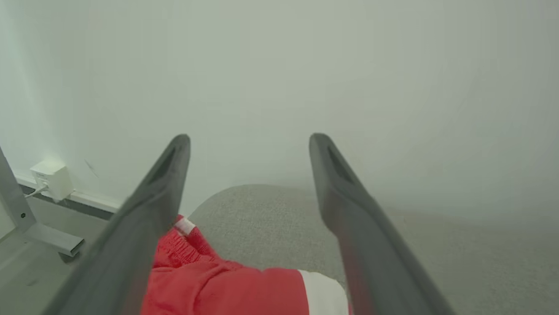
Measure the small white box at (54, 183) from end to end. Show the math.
True span ≈ 11.8 cm
Endpoints: (44, 160), (62, 199)
Span in pixels = √((62 - 44)² + (199 - 160)²) = 43 px
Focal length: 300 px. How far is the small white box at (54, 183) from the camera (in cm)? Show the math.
Depth = focal length · true span / span in pixels = 300 · 11.8 / 43 = 82.3 cm
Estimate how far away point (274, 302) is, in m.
0.203
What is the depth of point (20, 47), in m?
0.691
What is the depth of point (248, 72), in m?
0.499
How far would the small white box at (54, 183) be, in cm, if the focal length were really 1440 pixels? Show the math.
Depth = focal length · true span / span in pixels = 1440 · 11.8 / 43 = 395.2 cm
